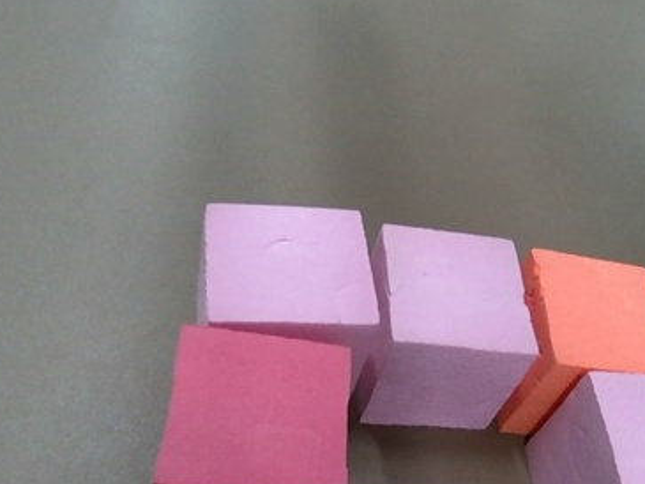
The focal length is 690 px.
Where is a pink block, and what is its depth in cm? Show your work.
Pixel: (260, 401)
Edge pixels: (164, 438), (346, 441)
Size in pixels = √((346 - 164)² + (441 - 438)²) = 182 px
True size ≈ 5.6 cm
Depth = focal length · true size / size in pixels = 690 · 5.6 / 182 = 21.2 cm
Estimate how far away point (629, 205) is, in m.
0.441
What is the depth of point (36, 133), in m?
0.350
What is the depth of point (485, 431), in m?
0.311
